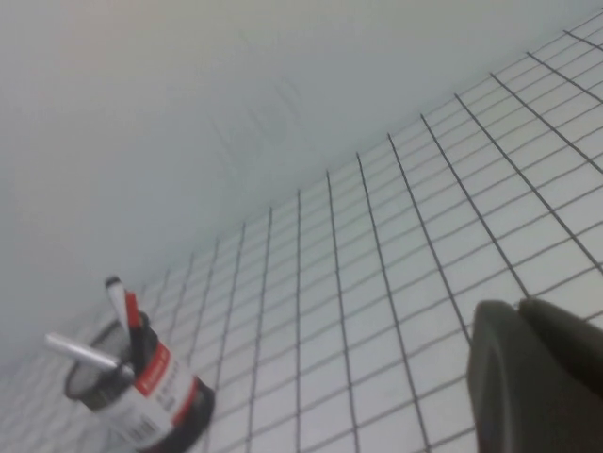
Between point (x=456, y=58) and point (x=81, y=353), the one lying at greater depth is point (x=456, y=58).
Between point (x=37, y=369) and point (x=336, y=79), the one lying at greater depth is point (x=37, y=369).
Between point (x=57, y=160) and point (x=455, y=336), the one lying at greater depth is point (x=57, y=160).
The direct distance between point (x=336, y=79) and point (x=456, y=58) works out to 15.2 centimetres.
